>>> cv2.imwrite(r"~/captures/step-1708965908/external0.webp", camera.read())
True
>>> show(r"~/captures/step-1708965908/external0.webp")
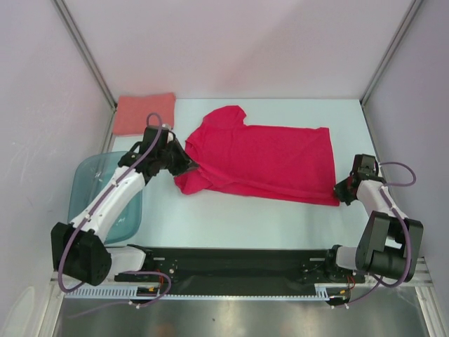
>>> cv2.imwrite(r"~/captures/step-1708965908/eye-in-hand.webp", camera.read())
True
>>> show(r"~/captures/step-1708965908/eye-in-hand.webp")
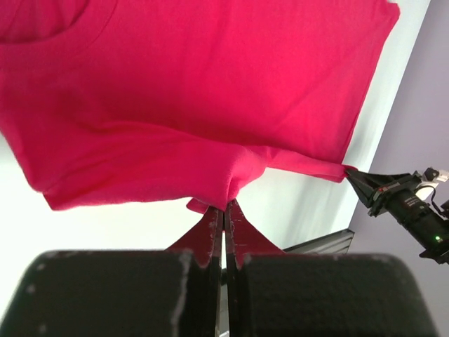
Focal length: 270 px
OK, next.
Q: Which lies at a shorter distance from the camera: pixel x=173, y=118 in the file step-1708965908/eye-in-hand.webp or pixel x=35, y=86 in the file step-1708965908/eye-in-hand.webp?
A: pixel x=35, y=86 in the file step-1708965908/eye-in-hand.webp
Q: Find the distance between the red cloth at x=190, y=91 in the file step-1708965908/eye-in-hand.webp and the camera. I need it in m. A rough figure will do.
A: 0.31 m
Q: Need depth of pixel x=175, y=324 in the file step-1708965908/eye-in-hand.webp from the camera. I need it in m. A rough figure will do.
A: 0.03 m
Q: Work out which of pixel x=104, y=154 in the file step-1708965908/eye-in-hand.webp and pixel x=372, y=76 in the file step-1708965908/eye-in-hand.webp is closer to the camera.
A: pixel x=104, y=154 in the file step-1708965908/eye-in-hand.webp
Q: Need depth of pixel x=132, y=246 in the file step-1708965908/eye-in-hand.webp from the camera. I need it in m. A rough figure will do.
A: 0.34 m
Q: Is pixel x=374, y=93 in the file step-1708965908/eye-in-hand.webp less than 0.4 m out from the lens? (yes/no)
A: no
